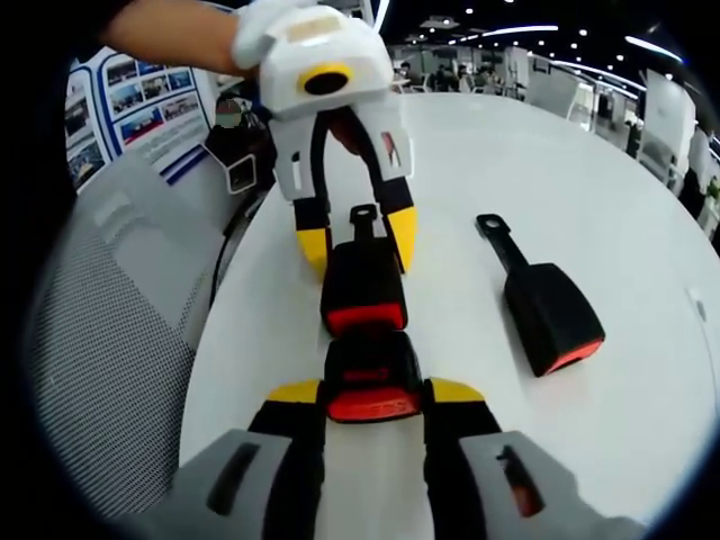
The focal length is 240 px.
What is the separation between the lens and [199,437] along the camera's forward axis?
10.8cm

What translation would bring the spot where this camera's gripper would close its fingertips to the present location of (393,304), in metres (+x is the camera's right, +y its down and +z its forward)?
(0.009, -0.046, 0.004)

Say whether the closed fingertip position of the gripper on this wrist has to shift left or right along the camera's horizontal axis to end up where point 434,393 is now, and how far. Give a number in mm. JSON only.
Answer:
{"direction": "right", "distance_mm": 25}

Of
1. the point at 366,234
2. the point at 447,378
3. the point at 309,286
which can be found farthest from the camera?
the point at 366,234

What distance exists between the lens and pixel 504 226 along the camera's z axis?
7.56 inches

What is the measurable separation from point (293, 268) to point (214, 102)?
2.254 meters

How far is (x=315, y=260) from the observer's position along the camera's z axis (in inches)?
6.69

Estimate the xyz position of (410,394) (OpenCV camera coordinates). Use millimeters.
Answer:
(19, 57, 102)

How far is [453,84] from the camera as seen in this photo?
3.773 m

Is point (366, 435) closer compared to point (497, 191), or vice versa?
point (366, 435)

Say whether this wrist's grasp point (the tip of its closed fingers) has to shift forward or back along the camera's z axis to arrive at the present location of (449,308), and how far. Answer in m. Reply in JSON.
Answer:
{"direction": "forward", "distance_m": 0.029}

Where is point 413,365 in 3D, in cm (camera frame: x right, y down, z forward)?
(2.3, 4.6, 11.4)

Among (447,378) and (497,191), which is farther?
(497,191)

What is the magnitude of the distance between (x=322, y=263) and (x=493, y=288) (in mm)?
128

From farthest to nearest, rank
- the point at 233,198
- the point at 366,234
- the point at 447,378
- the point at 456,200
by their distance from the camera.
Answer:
1. the point at 233,198
2. the point at 456,200
3. the point at 366,234
4. the point at 447,378

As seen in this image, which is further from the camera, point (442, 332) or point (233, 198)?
point (233, 198)

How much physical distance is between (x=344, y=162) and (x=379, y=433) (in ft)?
1.246

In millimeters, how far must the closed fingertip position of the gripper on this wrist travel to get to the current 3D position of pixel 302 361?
52

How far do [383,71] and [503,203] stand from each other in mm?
199

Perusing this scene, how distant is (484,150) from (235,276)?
0.426 m

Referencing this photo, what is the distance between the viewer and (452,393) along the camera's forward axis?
90 millimetres

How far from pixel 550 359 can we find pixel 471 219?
0.513 feet

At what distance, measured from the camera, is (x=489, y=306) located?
149mm

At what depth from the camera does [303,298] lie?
18.2 centimetres

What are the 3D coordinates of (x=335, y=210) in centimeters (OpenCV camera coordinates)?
(-3.8, -7.3, 26.1)

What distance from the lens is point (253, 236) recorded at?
10.14 inches

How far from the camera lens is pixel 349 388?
0.346 feet
